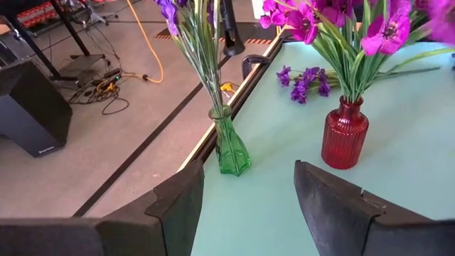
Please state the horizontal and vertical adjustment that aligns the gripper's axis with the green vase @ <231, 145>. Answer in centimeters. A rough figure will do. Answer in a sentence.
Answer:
The sideways and vertical offset from the gripper's axis to the green vase @ <231, 145> is 1 centimeter to the left and 10 centimeters down.
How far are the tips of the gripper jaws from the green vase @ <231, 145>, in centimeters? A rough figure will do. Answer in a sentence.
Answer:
Distance from the claw tips to the green vase @ <231, 145> is estimated at 27 centimeters.
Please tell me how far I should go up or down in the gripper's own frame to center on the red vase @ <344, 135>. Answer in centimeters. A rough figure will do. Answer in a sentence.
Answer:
The up/down offset of the red vase @ <344, 135> from the tool axis, in the gripper's own frame, is 6 centimeters down.
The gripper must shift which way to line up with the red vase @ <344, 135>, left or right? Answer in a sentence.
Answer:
The lateral correction needed for the red vase @ <344, 135> is to the right.
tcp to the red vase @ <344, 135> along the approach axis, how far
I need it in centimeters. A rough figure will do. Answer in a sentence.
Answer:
The approach depth from the fingertips to the red vase @ <344, 135> is about 21 centimeters.
